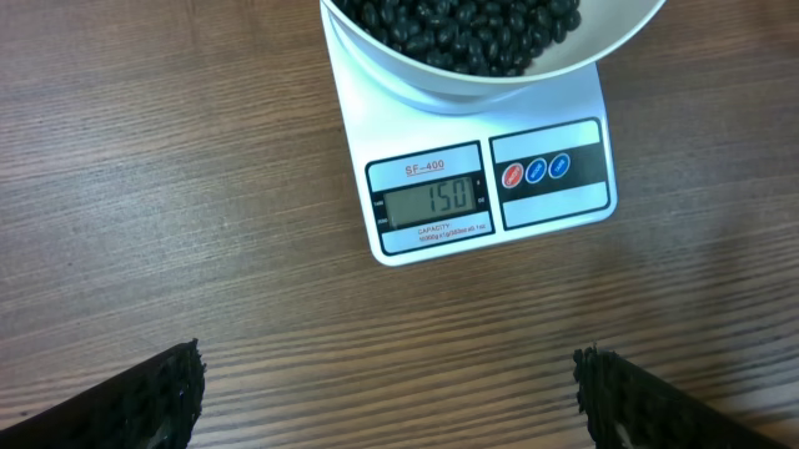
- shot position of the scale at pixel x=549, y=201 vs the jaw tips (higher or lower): higher
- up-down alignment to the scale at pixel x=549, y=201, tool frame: 2.1cm down
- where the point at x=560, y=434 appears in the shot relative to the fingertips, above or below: below
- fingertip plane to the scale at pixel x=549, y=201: 15.3cm
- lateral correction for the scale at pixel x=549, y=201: right
